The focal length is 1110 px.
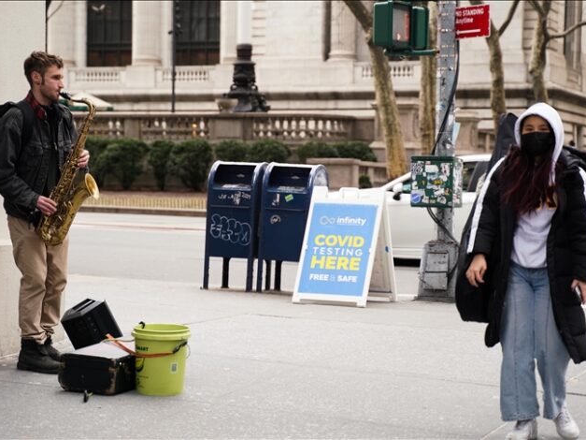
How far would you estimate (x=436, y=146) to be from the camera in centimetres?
1261

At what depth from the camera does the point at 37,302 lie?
294 inches

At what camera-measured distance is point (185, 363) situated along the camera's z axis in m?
7.33

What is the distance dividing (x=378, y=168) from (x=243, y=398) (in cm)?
2992

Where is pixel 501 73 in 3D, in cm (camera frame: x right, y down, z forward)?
(605, -424, 3222)

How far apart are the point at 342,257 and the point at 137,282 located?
10.0ft

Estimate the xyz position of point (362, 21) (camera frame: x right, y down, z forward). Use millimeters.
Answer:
(1903, -5468, 30497)

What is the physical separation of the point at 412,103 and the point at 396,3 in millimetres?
26301

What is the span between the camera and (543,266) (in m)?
5.95

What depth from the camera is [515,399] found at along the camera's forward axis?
5.99 meters

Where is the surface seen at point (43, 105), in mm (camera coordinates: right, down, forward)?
(-1691, -776, 7464)

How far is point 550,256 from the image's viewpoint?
5895mm

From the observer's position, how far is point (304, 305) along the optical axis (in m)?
11.7

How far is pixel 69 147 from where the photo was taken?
762 cm

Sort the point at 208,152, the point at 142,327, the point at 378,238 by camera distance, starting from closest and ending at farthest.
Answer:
the point at 142,327 → the point at 378,238 → the point at 208,152

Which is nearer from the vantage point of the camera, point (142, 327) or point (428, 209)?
point (142, 327)

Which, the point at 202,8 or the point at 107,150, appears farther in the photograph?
the point at 202,8

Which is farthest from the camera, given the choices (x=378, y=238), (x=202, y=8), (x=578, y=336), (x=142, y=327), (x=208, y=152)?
(x=202, y=8)

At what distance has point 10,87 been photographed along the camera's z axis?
316 inches

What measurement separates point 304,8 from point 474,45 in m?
8.33

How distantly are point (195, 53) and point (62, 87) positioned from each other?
52998mm

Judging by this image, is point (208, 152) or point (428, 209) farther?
point (208, 152)

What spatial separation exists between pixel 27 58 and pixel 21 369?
2.12 metres
